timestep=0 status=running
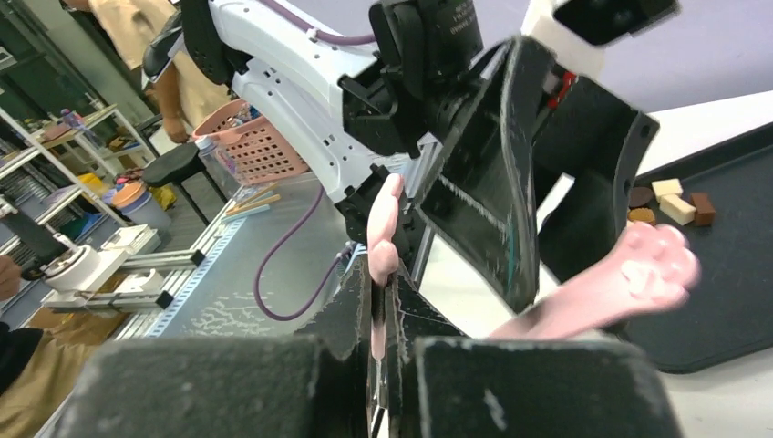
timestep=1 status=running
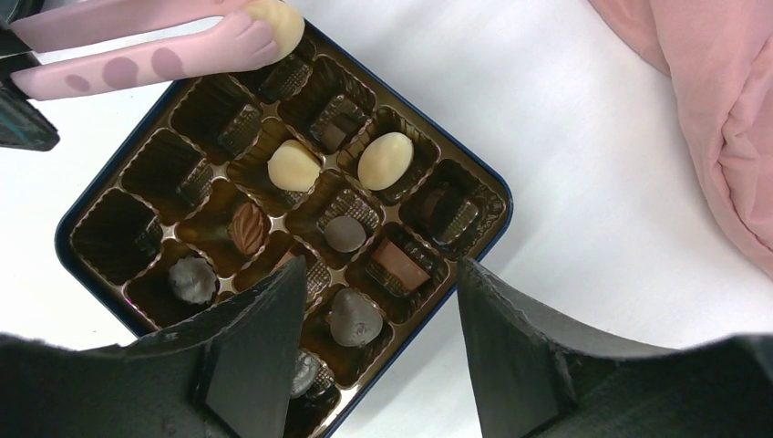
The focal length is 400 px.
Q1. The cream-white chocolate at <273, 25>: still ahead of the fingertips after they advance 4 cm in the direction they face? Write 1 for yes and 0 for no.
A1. 1

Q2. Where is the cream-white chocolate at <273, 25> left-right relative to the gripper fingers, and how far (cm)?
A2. Left 4.3 cm.

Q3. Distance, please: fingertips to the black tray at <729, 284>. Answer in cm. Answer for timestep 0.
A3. 41.5 cm.

